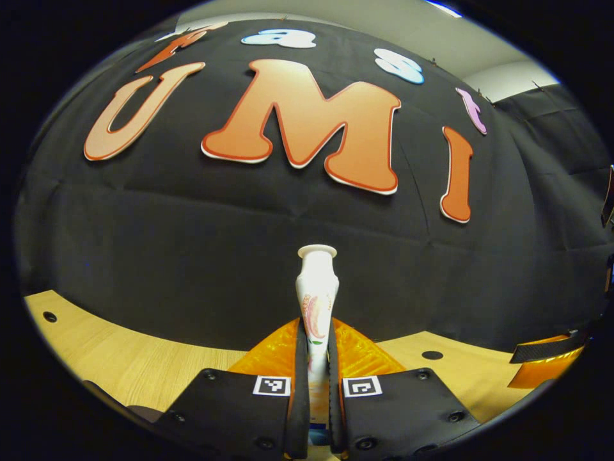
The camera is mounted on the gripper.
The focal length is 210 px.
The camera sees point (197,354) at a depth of 11.8 inches.
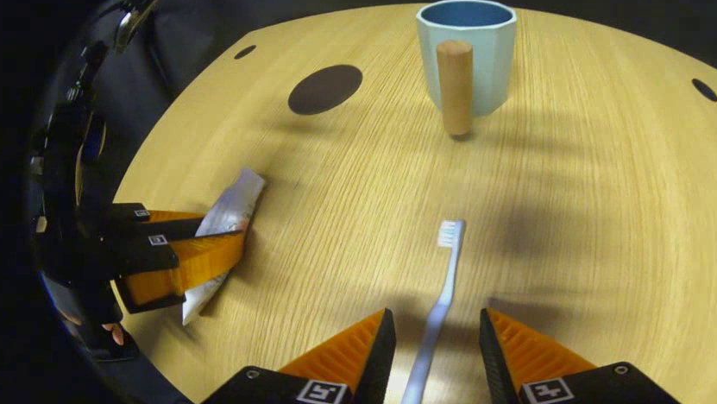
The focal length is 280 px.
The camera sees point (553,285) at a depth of 5.2 inches.
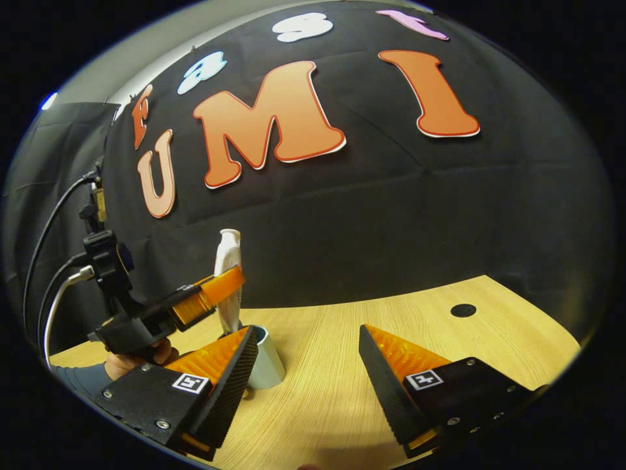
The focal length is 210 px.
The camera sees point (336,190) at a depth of 15.7 inches.
